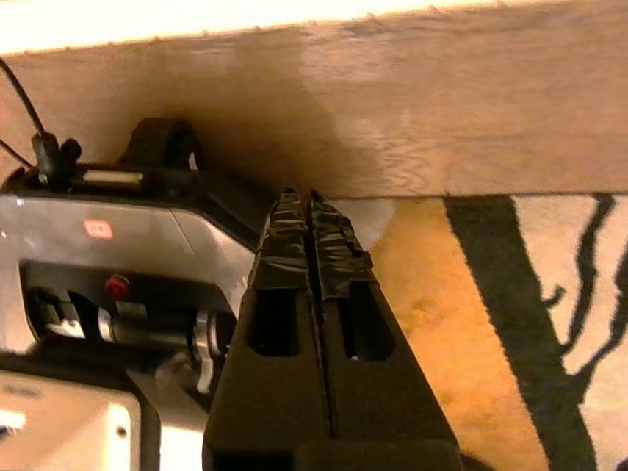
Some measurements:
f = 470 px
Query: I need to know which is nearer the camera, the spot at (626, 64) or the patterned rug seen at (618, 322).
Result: spot at (626, 64)
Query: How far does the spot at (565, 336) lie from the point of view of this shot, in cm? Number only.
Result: 78.9
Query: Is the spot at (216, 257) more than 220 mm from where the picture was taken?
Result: Yes.
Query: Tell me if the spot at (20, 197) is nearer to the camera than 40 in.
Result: Yes.
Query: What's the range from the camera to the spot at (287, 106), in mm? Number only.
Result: 630
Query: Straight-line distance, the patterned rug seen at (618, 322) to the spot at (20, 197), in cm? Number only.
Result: 82.8
